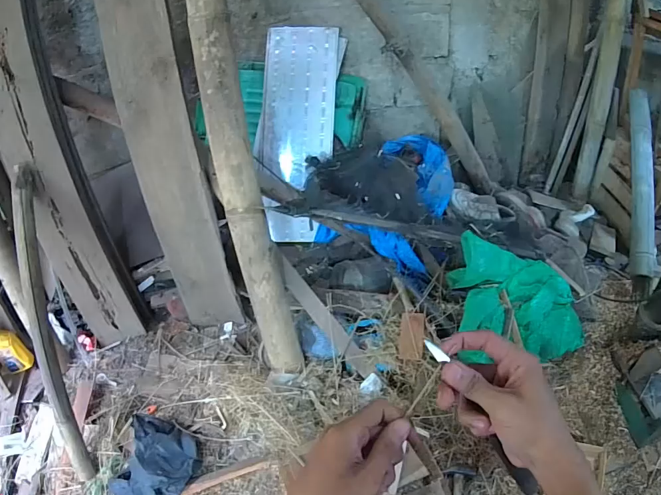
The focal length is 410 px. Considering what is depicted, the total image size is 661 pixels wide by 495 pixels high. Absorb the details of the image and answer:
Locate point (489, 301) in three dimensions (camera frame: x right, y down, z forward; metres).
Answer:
(0.370, 0.119, 0.898)

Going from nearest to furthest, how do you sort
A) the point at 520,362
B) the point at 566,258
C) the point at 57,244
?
the point at 520,362
the point at 57,244
the point at 566,258

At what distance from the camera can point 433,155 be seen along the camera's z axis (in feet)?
4.29

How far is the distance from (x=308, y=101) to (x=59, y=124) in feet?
2.33

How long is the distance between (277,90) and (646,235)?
1191mm

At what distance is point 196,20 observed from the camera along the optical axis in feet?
2.29

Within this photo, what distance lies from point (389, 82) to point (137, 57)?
32.83 inches

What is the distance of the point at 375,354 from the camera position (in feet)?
3.08

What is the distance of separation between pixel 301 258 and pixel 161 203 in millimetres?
463

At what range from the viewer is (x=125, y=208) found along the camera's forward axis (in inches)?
46.94

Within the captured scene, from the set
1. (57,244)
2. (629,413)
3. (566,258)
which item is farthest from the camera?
(566,258)

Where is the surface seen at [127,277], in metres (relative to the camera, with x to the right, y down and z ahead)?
(-0.598, 0.069, 1.103)

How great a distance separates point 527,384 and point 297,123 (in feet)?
3.50

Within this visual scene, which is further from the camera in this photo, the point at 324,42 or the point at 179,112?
the point at 324,42

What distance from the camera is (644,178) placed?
100.8cm

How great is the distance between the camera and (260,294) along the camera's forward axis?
0.88 metres

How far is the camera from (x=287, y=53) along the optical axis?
1.15m

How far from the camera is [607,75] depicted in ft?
3.64

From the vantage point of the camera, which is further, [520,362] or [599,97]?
[599,97]

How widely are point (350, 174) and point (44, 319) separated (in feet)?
2.79

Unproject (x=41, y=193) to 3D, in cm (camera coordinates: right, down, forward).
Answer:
(-74.5, -17.4, 86.3)

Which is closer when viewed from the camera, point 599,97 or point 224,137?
point 224,137

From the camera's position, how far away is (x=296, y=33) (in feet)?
3.76
